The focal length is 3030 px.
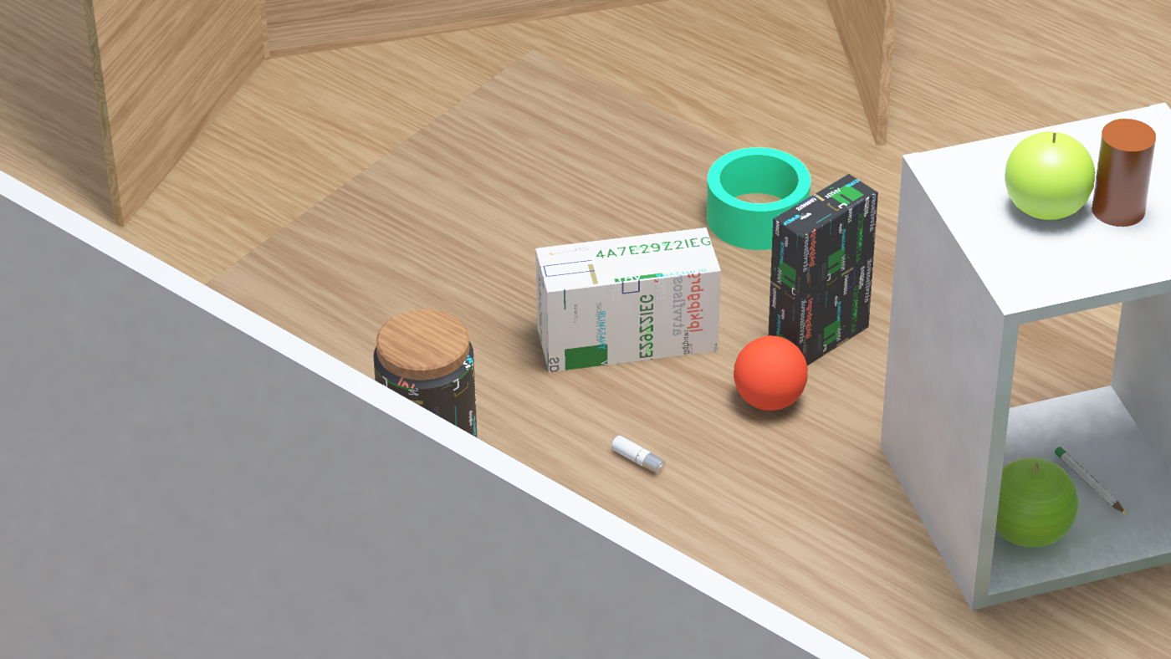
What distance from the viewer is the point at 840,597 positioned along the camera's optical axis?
2554 millimetres

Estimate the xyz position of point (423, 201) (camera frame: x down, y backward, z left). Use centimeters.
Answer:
(-12.5, -296.1, 15.8)

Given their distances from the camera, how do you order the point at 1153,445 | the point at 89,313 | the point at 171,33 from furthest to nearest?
the point at 171,33
the point at 1153,445
the point at 89,313

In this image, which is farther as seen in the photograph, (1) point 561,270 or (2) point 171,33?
(2) point 171,33

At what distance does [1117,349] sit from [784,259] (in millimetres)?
307

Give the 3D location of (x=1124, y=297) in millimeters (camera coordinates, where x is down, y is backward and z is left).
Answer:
(-25, -2356, -419)

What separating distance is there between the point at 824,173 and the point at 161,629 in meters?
1.722

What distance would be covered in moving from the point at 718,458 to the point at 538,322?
0.235 m

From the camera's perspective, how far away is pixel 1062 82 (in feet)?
13.877

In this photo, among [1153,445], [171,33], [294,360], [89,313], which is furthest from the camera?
[171,33]

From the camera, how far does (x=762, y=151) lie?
9.644 feet

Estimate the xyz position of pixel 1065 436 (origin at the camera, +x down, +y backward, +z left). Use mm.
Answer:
(95, -2682, -424)

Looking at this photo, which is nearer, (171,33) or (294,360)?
(294,360)

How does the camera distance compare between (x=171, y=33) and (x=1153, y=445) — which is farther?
(x=171, y=33)

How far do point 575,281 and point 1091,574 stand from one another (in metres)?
0.528

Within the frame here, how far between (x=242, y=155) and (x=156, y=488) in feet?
5.647

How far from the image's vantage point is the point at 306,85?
4.237 m

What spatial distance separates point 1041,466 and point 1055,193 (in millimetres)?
286

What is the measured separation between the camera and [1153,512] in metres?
2.610

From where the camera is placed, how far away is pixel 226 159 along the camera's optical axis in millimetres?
4112

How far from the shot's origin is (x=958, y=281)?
2.410 metres

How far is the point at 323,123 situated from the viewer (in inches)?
164.21

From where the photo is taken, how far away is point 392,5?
4.359 m
